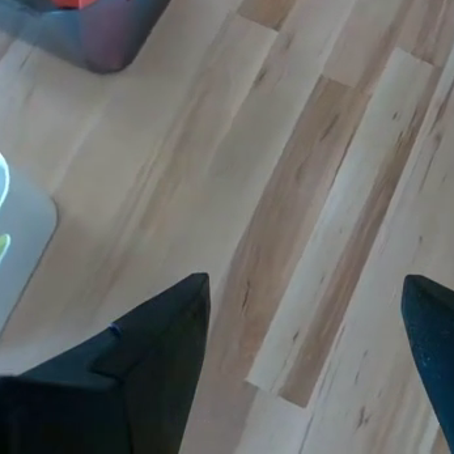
Quick one: lateral offset from the jaws to the grey bin @ (93, 35) (cm)? No need to be exact.
13 cm to the left.
Which one, up or down in the camera frame, makes the tool point straight at the grey bin @ (93, 35)?
Up.
Give me the range from the camera to the grey bin @ (93, 35). Answer in cm. No need to be exact.
Approx. 27 cm.
